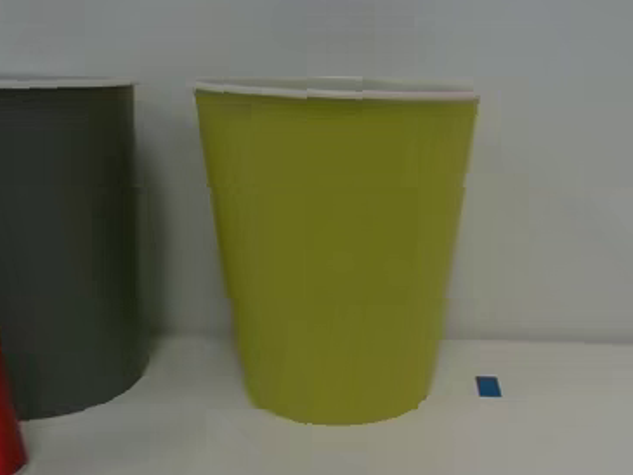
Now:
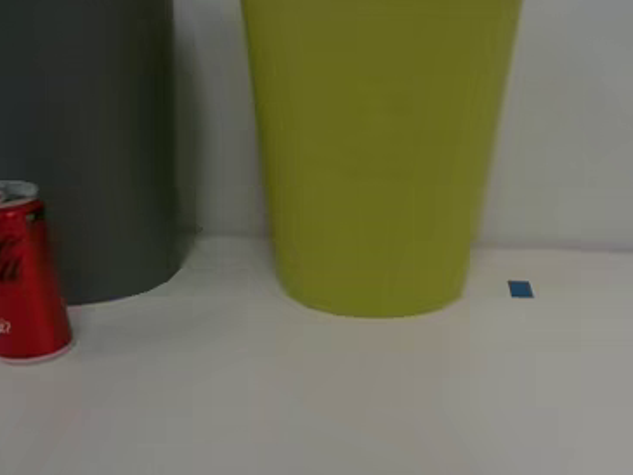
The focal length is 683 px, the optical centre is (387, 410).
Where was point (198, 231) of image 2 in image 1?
[163, 334]
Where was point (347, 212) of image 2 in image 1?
[310, 322]
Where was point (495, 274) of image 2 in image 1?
[461, 371]
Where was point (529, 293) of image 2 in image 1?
[497, 391]
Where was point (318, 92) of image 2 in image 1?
[277, 210]
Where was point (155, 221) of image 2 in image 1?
[116, 333]
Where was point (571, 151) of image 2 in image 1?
[531, 247]
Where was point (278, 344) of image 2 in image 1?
[243, 457]
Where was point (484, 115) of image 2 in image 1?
[443, 224]
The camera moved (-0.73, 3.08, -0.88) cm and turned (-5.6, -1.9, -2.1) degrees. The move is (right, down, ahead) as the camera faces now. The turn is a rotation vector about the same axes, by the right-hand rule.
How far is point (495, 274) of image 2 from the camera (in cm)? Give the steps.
In image 1: (461, 371)
Lens distortion: small
With the camera's turn undone = (461, 371) rotated by (5.6, 1.9, 2.1) degrees = (488, 306)
Shift in y = 306 - 274 = 32 px
Pixels from centre = 306 - 410 = -104 px
Depth = (focal length * move down - pixels from centre * move ahead) / shift = (683 * 3.08 - (-104) * (-0.88)) / 32 = (2103.64 - 91.52) / 32 = 2012.12 / 32 = 62.9 cm
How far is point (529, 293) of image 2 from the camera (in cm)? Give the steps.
In image 1: (497, 391)
Lens distortion: small
With the camera's turn undone = (497, 391) rotated by (5.6, 1.9, 2.1) degrees = (523, 328)
Shift in y = 328 - 293 = 35 px
Pixels from centre = 328 - 410 = -82 px
Depth = (focal length * move down - pixels from centre * move ahead) / shift = (683 * 3.08 - (-82) * (-0.88)) / 35 = (2103.64 - 72.16) / 35 = 2031.48 / 35 = 58.0 cm
